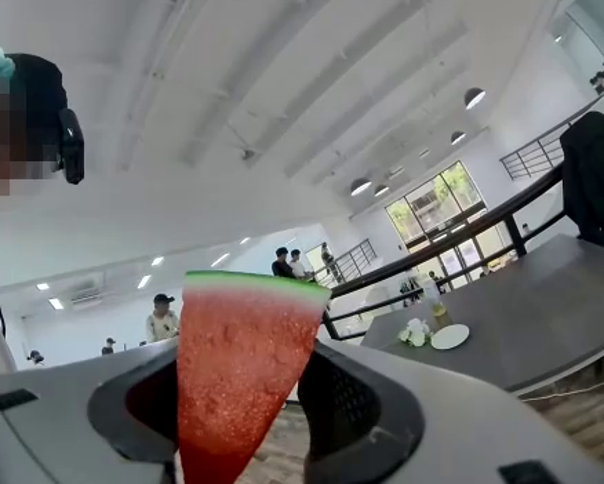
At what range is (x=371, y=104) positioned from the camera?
402.2 cm

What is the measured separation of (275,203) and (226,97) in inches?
98.20

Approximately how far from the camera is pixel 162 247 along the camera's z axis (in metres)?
2.212

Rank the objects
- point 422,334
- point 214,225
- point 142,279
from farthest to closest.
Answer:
point 142,279
point 214,225
point 422,334

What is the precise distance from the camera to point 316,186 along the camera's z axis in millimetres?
6535

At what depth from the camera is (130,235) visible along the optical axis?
75.60 inches

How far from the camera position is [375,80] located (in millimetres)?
3587

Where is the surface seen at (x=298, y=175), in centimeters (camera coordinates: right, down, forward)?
(-5.8, -179.7, 556.7)

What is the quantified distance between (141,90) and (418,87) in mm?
5533

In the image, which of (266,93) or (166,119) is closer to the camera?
(166,119)

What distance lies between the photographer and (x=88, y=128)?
4.300 feet

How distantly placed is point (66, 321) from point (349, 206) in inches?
416.75

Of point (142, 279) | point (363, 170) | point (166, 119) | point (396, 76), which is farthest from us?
point (363, 170)

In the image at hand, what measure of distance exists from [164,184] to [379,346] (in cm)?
315.1

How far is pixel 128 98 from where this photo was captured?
1327mm

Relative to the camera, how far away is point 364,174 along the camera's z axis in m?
7.252

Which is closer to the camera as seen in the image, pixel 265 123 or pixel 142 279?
pixel 265 123

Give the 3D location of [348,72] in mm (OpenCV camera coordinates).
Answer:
(906, -2805, 2982)

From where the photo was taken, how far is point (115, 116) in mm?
1406

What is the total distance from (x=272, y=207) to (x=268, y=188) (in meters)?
0.522

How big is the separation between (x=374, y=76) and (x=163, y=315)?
17.374ft

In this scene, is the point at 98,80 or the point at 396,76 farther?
the point at 396,76

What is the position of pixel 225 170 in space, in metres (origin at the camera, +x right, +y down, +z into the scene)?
(-1.440, -1.405, 3.705)
